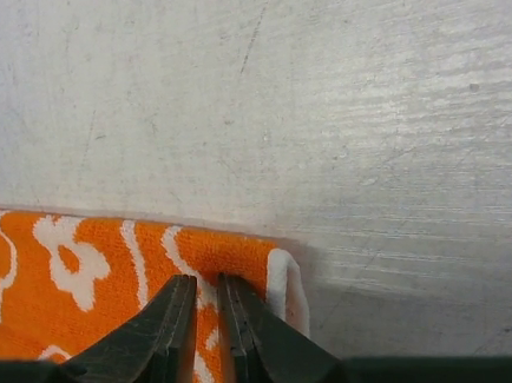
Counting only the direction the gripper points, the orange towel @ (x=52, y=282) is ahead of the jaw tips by 41 millimetres.
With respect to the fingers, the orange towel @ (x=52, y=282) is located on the left.
